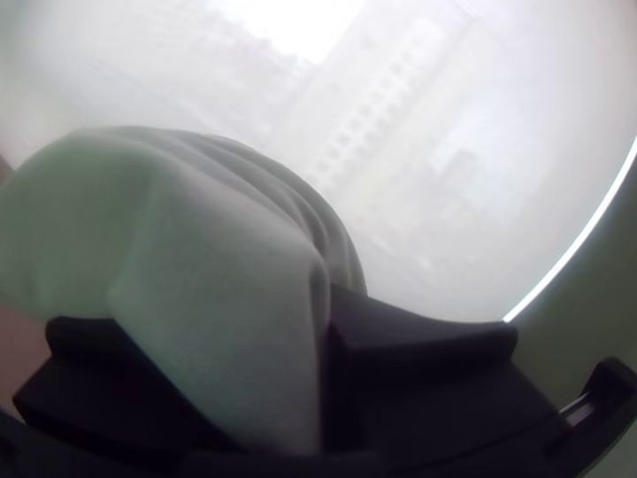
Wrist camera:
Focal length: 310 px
**Question:** Find the depth of the spot at (104, 90). Give it in centimetres. Round it.
**Answer:** 40

**Question:** Estimate depth: the spot at (236, 24). Give it in centimetres. Round it.
**Answer:** 36

**Question:** From where the camera sits, does the spot at (331, 121) lie nearer than the spot at (407, 254)? Reply YES or NO.
**Answer:** YES

**Question:** Camera distance of the spot at (257, 116)? Give it in centimetres. Round it.
**Answer:** 44

**Question:** Is the spot at (510, 216) further back in the scene than the spot at (418, 57)? Reply YES or NO.
**Answer:** YES

**Question:** The spot at (257, 116) is how far from the spot at (418, 57)? Give it in centimetres. Round it.
**Answer:** 28

